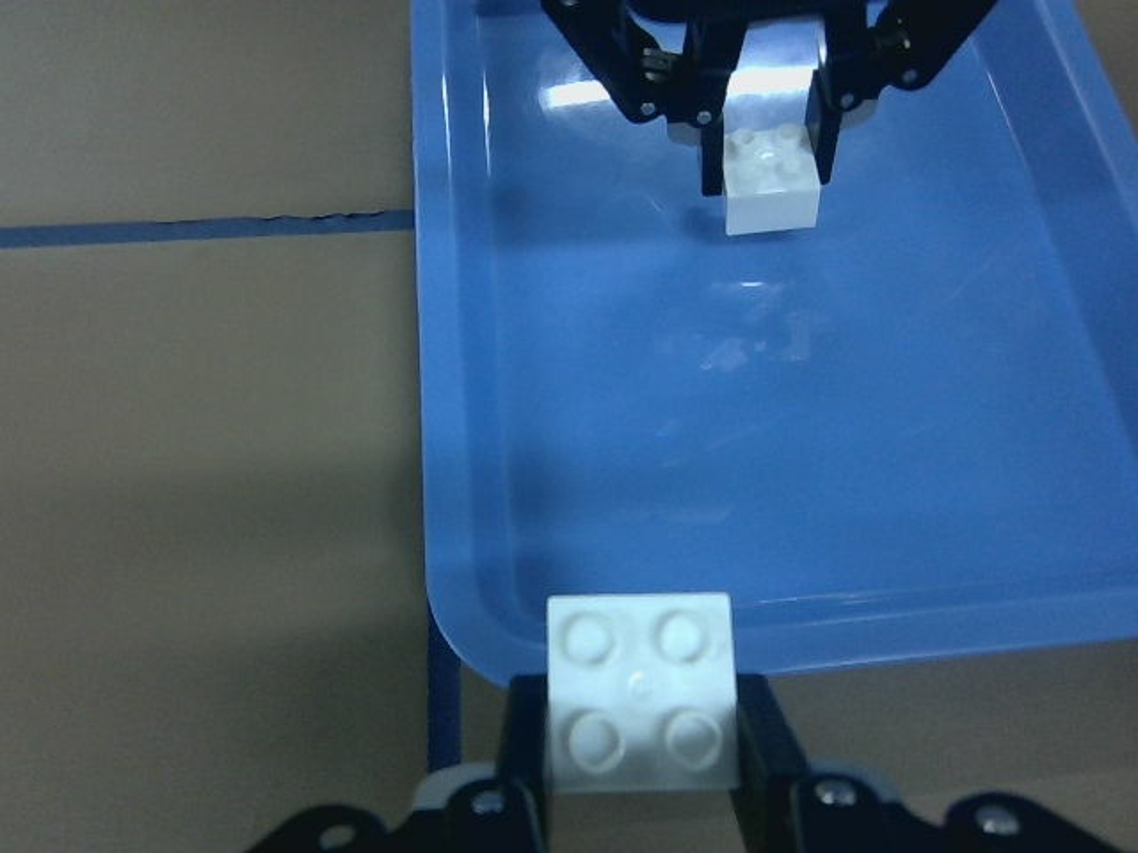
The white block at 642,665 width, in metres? Approximately 0.030 m
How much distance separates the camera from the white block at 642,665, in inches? Approximately 5.2 in
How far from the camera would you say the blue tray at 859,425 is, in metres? Approximately 0.290 m
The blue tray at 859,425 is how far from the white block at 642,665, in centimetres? Approximately 18.6 cm
